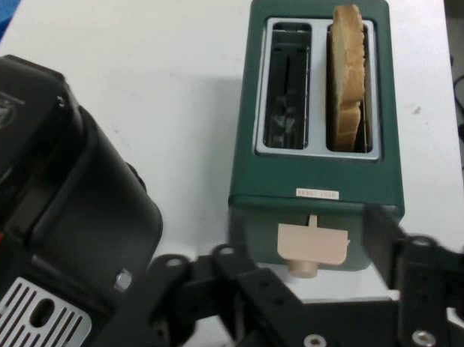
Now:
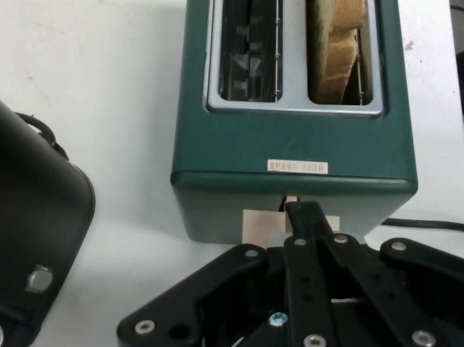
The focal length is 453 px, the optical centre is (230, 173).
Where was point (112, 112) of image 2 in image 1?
[178, 158]
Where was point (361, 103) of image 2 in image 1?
[365, 151]
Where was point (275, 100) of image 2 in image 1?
[303, 148]
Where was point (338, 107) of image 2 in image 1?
[348, 154]
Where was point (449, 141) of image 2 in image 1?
[449, 187]
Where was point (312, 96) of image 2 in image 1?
[331, 146]
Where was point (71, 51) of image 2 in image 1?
[147, 111]
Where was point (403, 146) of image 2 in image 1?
[393, 182]
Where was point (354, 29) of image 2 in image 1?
[358, 101]
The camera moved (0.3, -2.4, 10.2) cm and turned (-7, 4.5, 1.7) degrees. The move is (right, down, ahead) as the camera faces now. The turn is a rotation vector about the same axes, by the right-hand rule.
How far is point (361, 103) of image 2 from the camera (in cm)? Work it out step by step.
Same point in image 1: (365, 151)
Lens distortion: small
Corrected for the turn = (365, 151) rotated by (7, -4.5, -1.7) degrees = (327, 92)
Shift in x = 327 - 361 = -34 px
Pixels from centre = 327 - 230 = 97 px
Depth = (focal length × move right - pixels from centre × move ahead) / shift = (453 × 0.3 - 97 × 10.2) / (-34) = (135.9 - 989.4) / (-34) = -853.5 / (-34) = 25.1 cm
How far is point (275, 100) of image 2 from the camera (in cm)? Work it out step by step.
Same point in image 1: (303, 148)
Lens distortion: small
Corrected for the turn = (303, 148) rotated by (7, -4.5, -1.7) degrees = (266, 91)
Shift in x = 266 - 275 = -9 px, too small to triangulate
Depth by eye ≈ 25.4 cm
